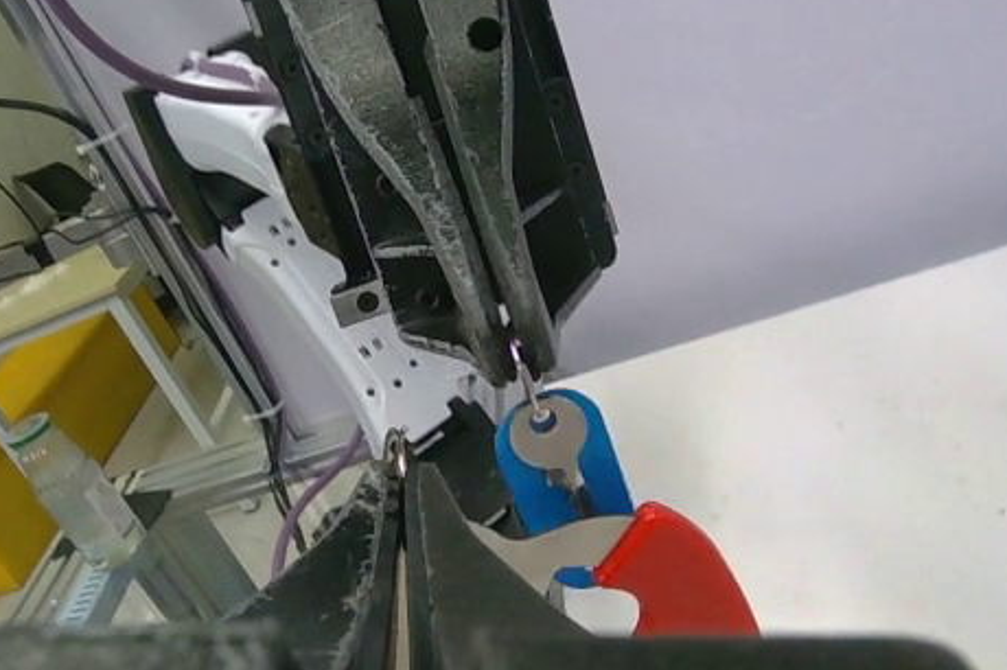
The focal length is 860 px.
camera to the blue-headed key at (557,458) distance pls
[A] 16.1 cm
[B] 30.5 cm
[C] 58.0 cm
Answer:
[A]
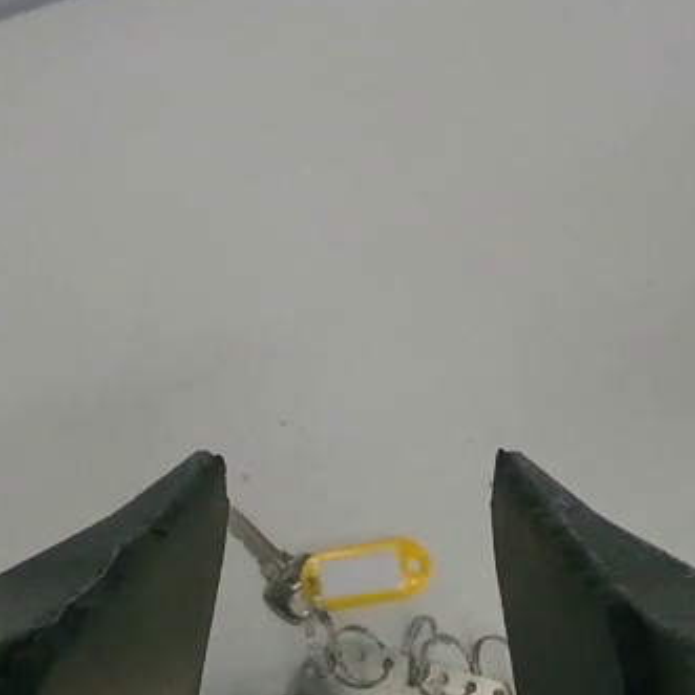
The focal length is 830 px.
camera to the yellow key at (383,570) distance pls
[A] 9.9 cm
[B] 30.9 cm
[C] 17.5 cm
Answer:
[B]
